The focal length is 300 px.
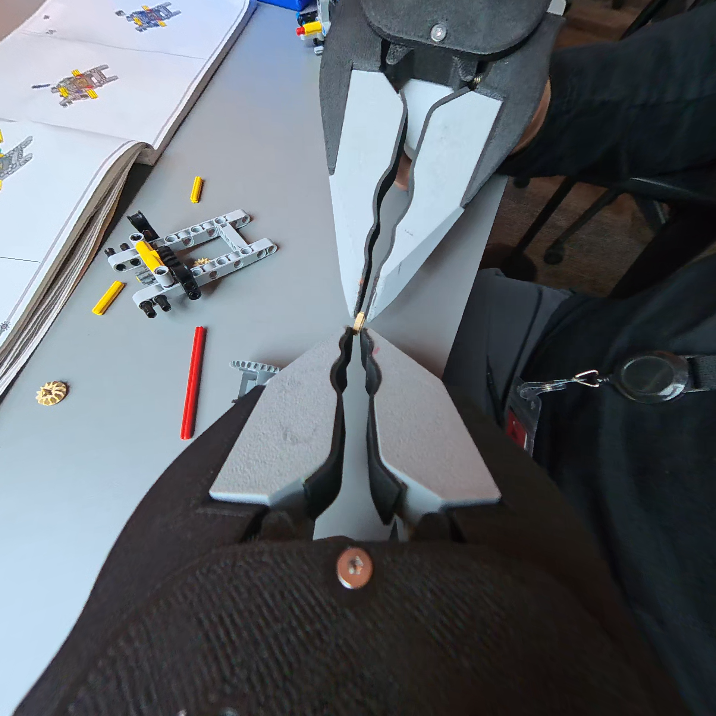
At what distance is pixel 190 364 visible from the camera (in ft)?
0.54

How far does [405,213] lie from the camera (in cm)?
13.0

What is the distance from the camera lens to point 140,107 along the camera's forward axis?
0.25m

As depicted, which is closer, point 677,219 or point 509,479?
point 509,479

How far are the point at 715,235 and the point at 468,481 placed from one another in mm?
453

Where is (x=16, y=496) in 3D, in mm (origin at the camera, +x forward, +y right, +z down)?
(139, -158, 64)

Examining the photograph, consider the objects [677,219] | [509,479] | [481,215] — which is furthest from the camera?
[677,219]

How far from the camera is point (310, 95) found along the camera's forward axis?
0.27 meters

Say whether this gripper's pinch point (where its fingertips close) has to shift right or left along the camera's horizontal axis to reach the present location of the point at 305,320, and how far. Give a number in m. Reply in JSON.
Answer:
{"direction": "left", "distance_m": 0.031}

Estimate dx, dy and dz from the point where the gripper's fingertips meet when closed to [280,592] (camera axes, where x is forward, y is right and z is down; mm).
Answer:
(-105, -12, 52)

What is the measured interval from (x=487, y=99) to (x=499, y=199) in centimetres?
12.8

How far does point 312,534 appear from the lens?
0.14m

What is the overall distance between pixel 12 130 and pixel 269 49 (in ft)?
0.75

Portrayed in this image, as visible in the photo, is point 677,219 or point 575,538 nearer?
point 575,538

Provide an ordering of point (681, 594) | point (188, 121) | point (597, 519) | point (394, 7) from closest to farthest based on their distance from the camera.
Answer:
point (394, 7) → point (681, 594) → point (597, 519) → point (188, 121)

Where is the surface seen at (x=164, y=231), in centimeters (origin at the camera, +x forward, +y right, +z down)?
(20.5, -13.2, -8.6)

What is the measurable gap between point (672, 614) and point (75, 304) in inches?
13.75

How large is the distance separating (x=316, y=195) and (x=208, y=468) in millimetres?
213

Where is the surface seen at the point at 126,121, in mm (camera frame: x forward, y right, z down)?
(240, -185, -189)

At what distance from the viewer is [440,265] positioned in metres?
0.20

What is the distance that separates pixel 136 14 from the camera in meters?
0.31

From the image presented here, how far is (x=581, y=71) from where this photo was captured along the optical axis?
0.667ft

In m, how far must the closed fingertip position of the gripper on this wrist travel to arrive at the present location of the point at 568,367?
0.18

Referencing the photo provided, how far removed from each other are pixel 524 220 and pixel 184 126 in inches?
50.73

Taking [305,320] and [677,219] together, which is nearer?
[305,320]

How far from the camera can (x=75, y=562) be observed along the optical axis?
0.428ft

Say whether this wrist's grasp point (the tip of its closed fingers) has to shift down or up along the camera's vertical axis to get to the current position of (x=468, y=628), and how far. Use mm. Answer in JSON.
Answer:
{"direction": "down", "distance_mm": 54}
